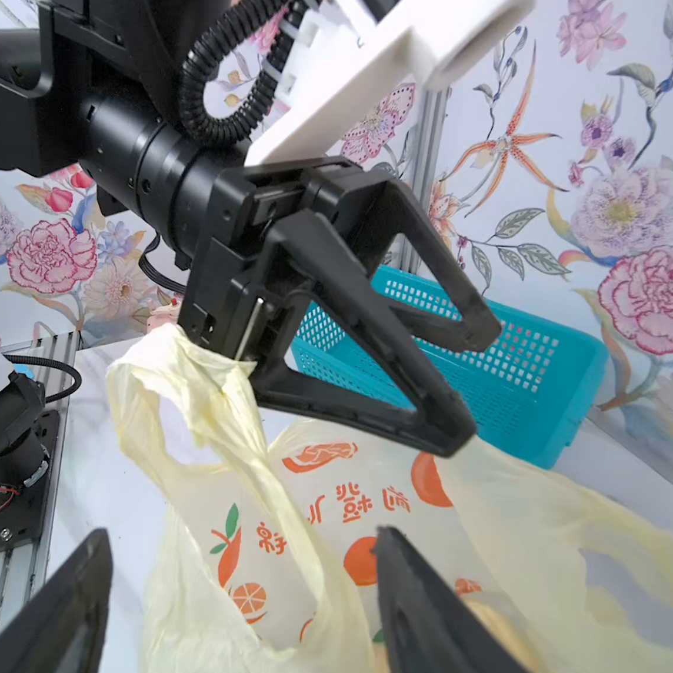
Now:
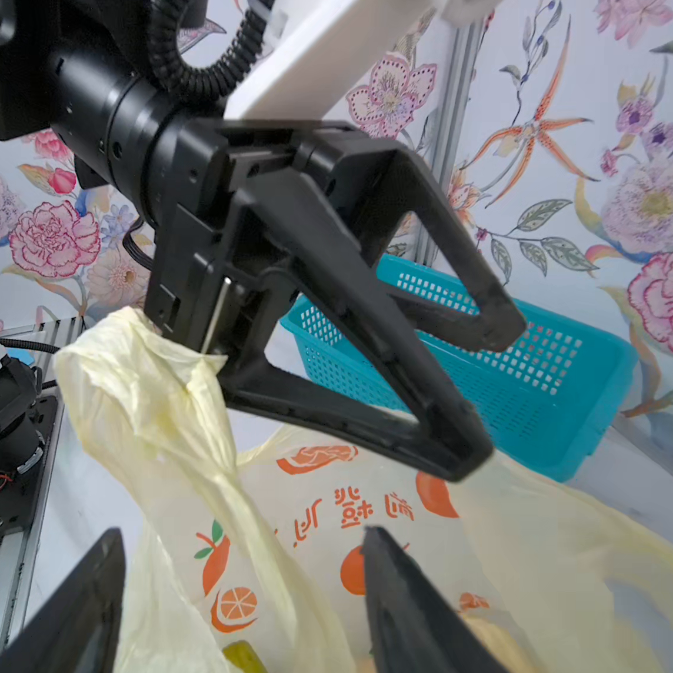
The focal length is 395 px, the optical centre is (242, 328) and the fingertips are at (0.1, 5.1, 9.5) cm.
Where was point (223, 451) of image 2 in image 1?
[257, 441]
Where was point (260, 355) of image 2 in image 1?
[281, 361]
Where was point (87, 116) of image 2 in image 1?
[118, 156]
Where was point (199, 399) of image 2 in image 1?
[234, 398]
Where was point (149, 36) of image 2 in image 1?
[180, 96]
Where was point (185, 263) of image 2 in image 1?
[221, 287]
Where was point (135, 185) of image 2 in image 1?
[163, 216]
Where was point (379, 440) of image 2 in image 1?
[384, 427]
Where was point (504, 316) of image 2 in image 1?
[482, 321]
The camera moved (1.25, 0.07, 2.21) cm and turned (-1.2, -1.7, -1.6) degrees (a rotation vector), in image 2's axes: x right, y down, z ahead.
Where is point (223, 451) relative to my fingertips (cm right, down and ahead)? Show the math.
Same point in image 1: (257, 441)
Lens distortion: small
Corrected for the turn = (257, 441) rotated by (1.2, 1.7, 1.6) degrees = (266, 433)
Shift in x = 266 - 223 = 43 px
Pixels from centre = 266 - 242 = 24 px
Depth = (focal length × move right - pixels from centre × move ahead) / shift = (395 × 1.25 - 24 × 2.21) / 43 = (493.75 - 53.04) / 43 = 440.71 / 43 = 10.2 cm
Right of the camera ≈ -0.5 cm
Down from the camera ≈ 3.0 cm
From the fingertips = (right, down, depth) - fingertips = (-0.5, 3.0, 10.2) - (0.1, 5.1, 9.5) = (-0.6, -2.1, 0.7) cm
Would closing now pinch that exact spot? no
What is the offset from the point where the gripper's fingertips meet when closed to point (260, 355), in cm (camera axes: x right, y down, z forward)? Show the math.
Same point in image 1: (281, 361)
Lens distortion: small
Corrected for the turn = (281, 361) rotated by (1.2, 1.7, 1.6) degrees = (292, 354)
Shift in x = 292 - 260 = 32 px
Pixels from centre = 292 - 242 = 50 px
Depth = (focal length × move right - pixels from centre × move ahead) / shift = (395 × 1.25 - 50 × 2.21) / 32 = (493.75 - 110.5) / 32 = 383.25 / 32 = 12.0 cm
Right of the camera = (x - centre x) × depth / focal length = (260 - 242) × 12.0 / 395 = 0.5 cm
Down from the camera = (y - centre y) × depth / focal length = (355 - 328) × 12.0 / 395 = 0.8 cm
From the fingertips = (right, down, depth) - fingertips = (0.5, 0.8, 12.0) - (0.1, 5.1, 9.5) = (0.4, -4.3, 2.5) cm
Would closing now pinch that exact spot? no
